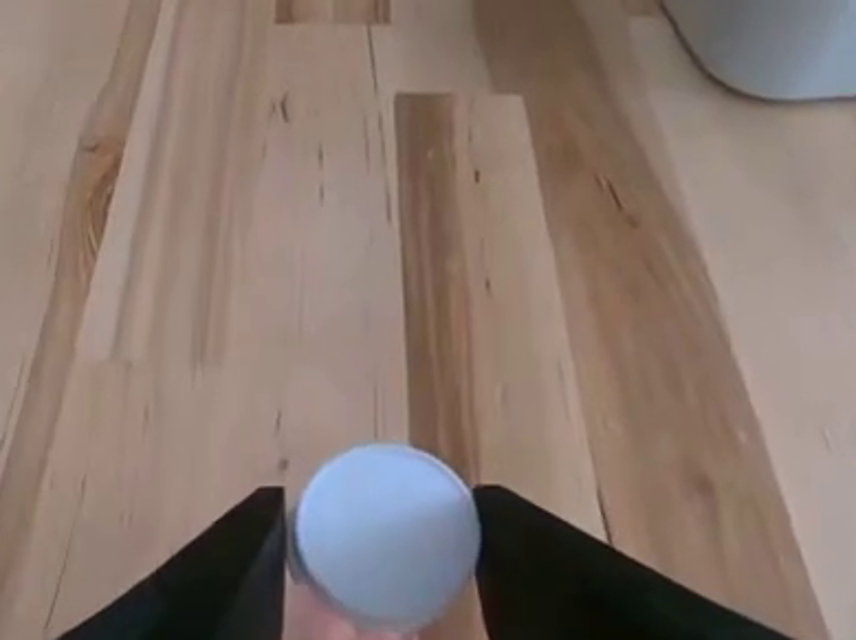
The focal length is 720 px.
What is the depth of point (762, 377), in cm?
18.2
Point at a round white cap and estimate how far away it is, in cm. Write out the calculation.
Location: (388, 537)
Edges: (313, 478), (461, 589)
Size in pixels = √((461 − 313)² + (589 − 478)²) = 185 px
Real size ≈ 2.5 cm
Depth = focal length × real size ÷ size in pixels = 720 × 2.5 ÷ 185 = 9.7 cm
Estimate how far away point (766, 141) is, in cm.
22.8
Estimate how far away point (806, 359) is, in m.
0.185
